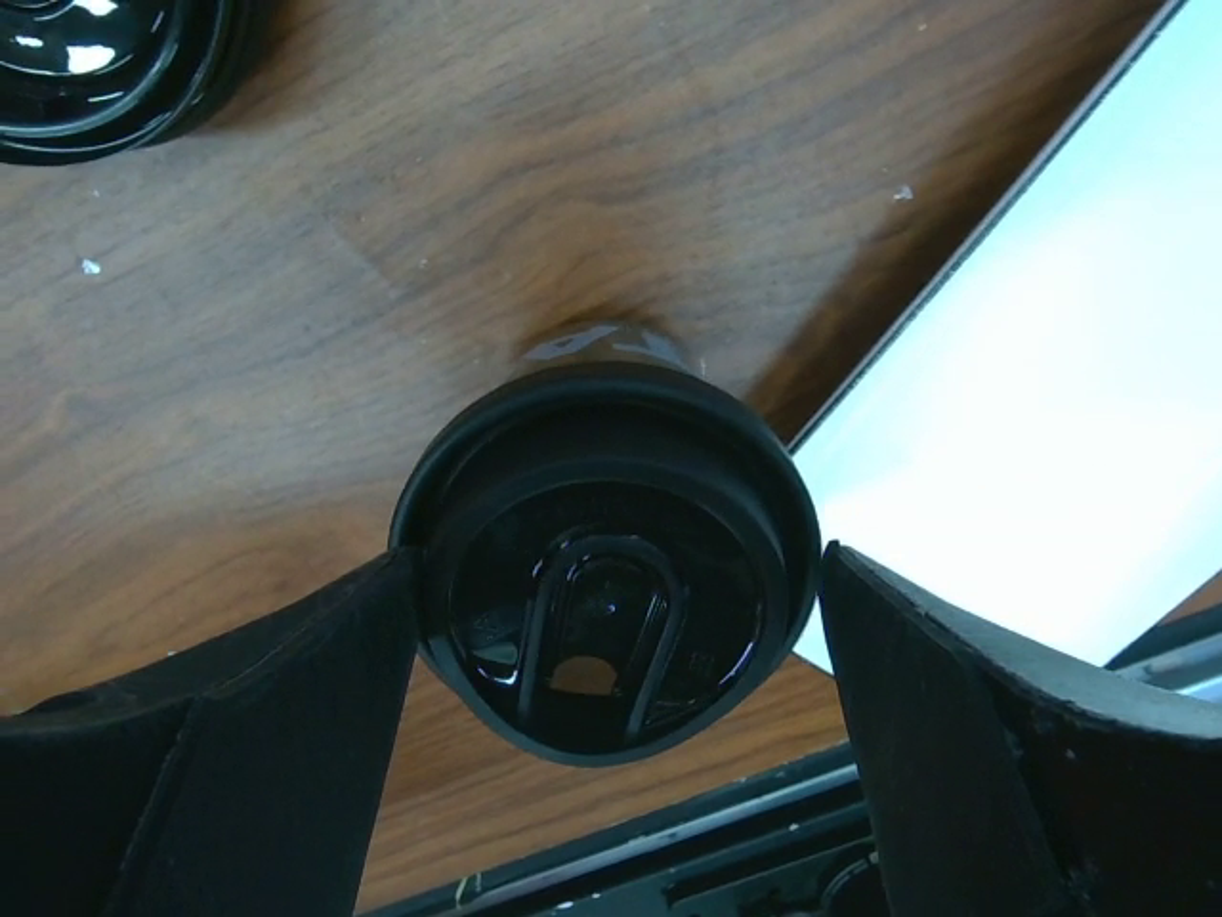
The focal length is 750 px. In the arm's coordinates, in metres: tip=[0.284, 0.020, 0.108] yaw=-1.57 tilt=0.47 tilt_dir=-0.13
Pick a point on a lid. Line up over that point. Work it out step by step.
Lid: at (611, 574)
Where the gripper would land: (619, 560)
Offset right in the picture ≈ -0.002 m
Offset up in the picture ≈ 0.002 m
Picture right, in the arm's axes = (cos(yaw), sin(yaw)) = (cos(-1.57), sin(-1.57)) = (0.001, -1.000)
Picture up, in the arm's axes = (-sin(yaw), cos(yaw)) = (1.000, 0.001)
Move = offset right × picture right + offset up × picture up = -0.002 × (0.001, -1.000) + 0.002 × (1.000, 0.001) = (0.002, 0.002) m
Goal = tip + move = (0.284, 0.020) + (0.002, 0.002) = (0.286, 0.022) m
Distance to move = √(0.002² + 0.002²) = 0.003 m
Lined up to begin with (within 0.02 m)? 0.003 < 0.02, so yes
